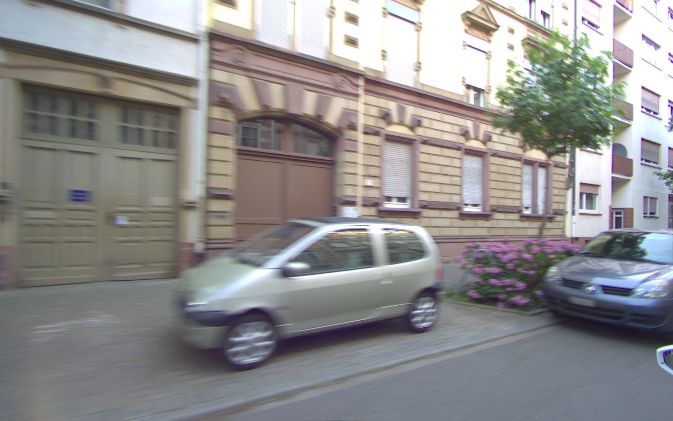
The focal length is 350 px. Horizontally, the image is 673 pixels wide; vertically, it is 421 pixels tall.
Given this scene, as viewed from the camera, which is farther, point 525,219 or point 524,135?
point 525,219

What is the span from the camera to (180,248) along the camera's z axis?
7057mm

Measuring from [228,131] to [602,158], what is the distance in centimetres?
1785

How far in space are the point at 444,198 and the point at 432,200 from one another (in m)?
0.58

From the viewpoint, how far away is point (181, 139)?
7.14m

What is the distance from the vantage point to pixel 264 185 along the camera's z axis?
830 cm

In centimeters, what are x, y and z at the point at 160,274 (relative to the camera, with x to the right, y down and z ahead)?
(-365, 121, 706)

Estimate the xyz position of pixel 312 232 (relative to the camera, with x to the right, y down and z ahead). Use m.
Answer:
(-0.31, 0.22, 3.98)

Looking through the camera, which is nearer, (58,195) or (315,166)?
(58,195)

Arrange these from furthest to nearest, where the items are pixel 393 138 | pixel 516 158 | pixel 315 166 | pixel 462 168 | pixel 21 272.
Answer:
pixel 516 158 > pixel 462 168 > pixel 393 138 > pixel 315 166 > pixel 21 272

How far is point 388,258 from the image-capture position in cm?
470

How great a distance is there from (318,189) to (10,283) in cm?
621

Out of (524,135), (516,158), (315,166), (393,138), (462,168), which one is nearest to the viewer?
(524,135)

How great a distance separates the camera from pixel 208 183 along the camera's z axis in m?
7.26

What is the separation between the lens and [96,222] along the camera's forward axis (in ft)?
21.5

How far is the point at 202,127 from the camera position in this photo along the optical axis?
7332 mm

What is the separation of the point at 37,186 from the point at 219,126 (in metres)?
3.34

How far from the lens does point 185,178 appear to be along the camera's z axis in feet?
23.4

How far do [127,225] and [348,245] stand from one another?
5.00 m

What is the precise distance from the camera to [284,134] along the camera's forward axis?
849 centimetres

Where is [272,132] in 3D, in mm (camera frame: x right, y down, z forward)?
(-2211, -2556, 11456)

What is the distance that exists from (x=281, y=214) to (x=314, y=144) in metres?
2.83

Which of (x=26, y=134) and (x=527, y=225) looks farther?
(x=527, y=225)
